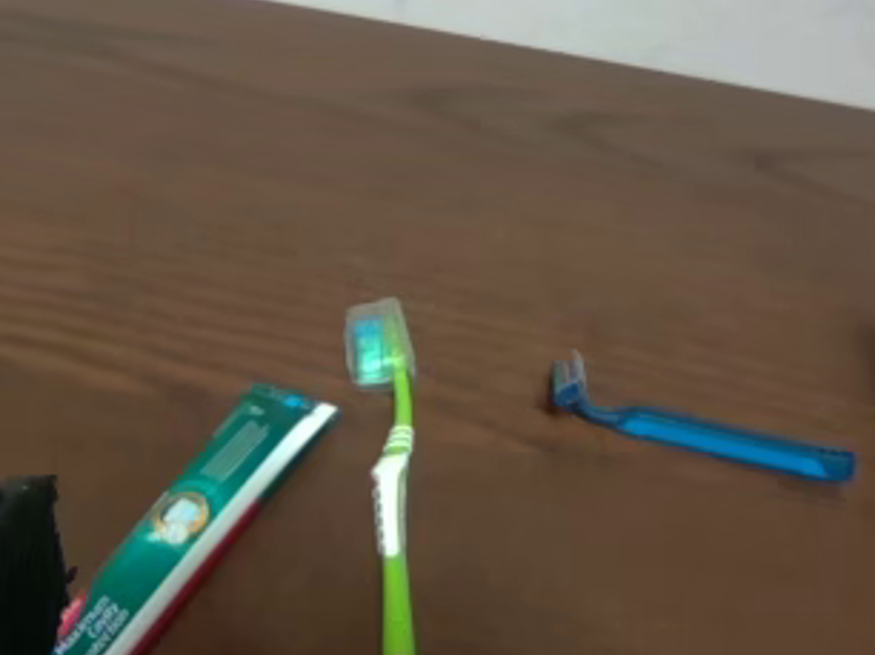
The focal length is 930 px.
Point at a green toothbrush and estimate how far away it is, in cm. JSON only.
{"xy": [381, 361], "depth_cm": 33.2}
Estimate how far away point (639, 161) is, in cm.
51.2
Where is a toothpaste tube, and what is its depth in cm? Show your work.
Position in the image: (147, 579)
Edges: (142, 522), (204, 572)
Apparent size = sqrt((204 - 142)^2 + (572 - 522)^2) = 80 px
Real size: about 2.2 cm
Distance = focal length * real size / apparent size = 930 * 2.2 / 80 = 25.6 cm
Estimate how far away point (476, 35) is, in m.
0.615
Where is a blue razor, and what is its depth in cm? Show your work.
Position in the image: (813, 461)
Edges: (553, 375), (846, 482)
Apparent size = sqrt((846 - 553)^2 + (482 - 375)^2) = 312 px
Real size: about 11.1 cm
Distance = focal length * real size / apparent size = 930 * 11.1 / 312 = 33.1 cm
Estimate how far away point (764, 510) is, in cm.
31.9
